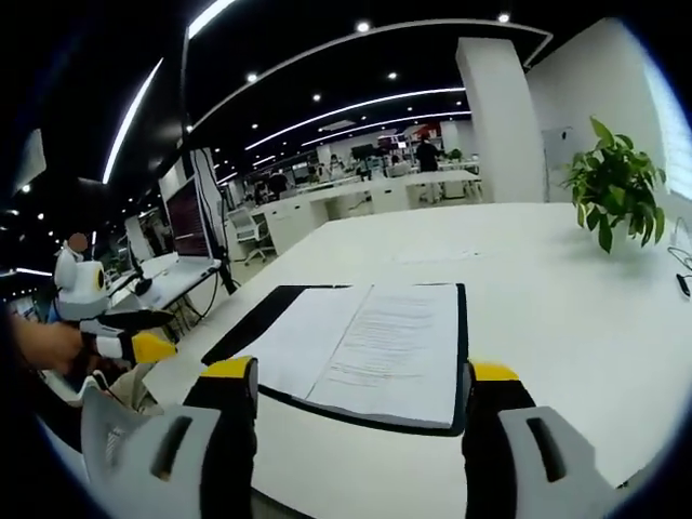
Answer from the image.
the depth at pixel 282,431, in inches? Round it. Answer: That's 9 in.
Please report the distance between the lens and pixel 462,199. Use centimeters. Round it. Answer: Roughly 413 cm from the viewpoint.
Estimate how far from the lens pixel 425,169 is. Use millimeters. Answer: That's 4049 mm.
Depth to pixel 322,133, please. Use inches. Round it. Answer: Looks like 209 in.
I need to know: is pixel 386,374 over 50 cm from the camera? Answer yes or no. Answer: no
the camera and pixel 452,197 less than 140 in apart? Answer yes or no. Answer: no
